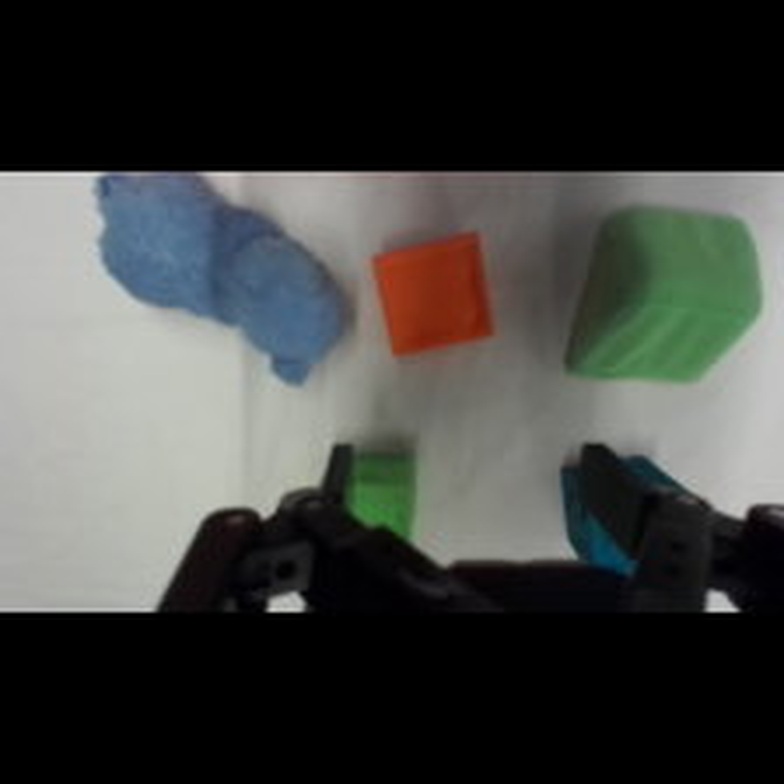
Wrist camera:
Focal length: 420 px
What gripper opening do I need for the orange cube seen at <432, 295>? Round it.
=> approximately 5 centimetres
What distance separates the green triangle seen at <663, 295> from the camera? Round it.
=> approximately 22 centimetres
